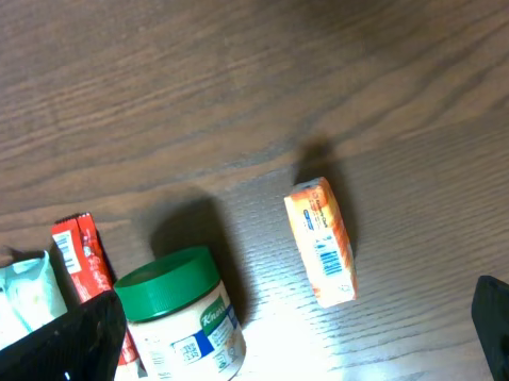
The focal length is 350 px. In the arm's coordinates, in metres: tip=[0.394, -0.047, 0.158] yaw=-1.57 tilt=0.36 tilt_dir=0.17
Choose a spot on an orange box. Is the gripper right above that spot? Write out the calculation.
Orange box: at (315, 219)
Spot straight below the gripper: (302, 232)
Offset right in the picture ≈ 0.008 m
Offset up in the picture ≈ 0.008 m
Picture right, in the arm's axes = (cos(yaw), sin(yaw)) = (cos(-1.57), sin(-1.57)) = (0.001, -1.000)
Picture up, in the arm's axes = (-sin(yaw), cos(yaw)) = (1.000, 0.001)
Move = offset right * picture right + offset up * picture up = 0.008 * (0.001, -1.000) + 0.008 * (1.000, 0.001) = (0.008, -0.008) m
New position = tip + move = (0.394, -0.047) + (0.008, -0.008) = (0.402, -0.055) m
Distance to move = sqrt(0.008^2 + (-0.008)^2) = 0.011 m
Lined up (within 0.02 m)? 0.011 < 0.02, so yes
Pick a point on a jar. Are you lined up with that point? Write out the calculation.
Jar: at (182, 322)
Spot straight below the gripper: (302, 232)
Offset right in the picture ≈ -0.072 m
Offset up in the picture ≈ -0.055 m
Picture right, in the arm's axes = (cos(yaw), sin(yaw)) = (cos(-1.57), sin(-1.57)) = (0.001, -1.000)
Picture up, in the arm's axes = (-sin(yaw), cos(yaw)) = (1.000, 0.001)
Move = offset right * picture right + offset up * picture up = -0.072 * (0.001, -1.000) + (-0.055) * (1.000, 0.001) = (-0.055, 0.072) m
New position = tip + move = (0.394, -0.047) + (-0.055, 0.072) = (0.339, 0.025) m
Distance to move = sqrt((-0.055)^2 + 0.072^2) = 0.091 m
Lined up (within 0.02 m)? 0.091 >= 0.02, so no
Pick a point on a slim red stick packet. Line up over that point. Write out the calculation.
Slim red stick packet: at (74, 230)
Spot straight below the gripper: (302, 232)
Offset right in the picture ≈ -0.180 m
Offset up in the picture ≈ -0.012 m
Picture right, in the arm's axes = (cos(yaw), sin(yaw)) = (cos(-1.57), sin(-1.57)) = (0.001, -1.000)
Picture up, in the arm's axes = (-sin(yaw), cos(yaw)) = (1.000, 0.001)
Move = offset right * picture right + offset up * picture up = -0.180 * (0.001, -1.000) + (-0.012) * (1.000, 0.001) = (-0.012, 0.180) m
New position = tip + move = (0.394, -0.047) + (-0.012, 0.180) = (0.382, 0.133) m
Distance to move = sqrt((-0.012)^2 + 0.180^2) = 0.180 m
Lined up to begin with (within 0.02 m)? 0.180 >= 0.02, so no
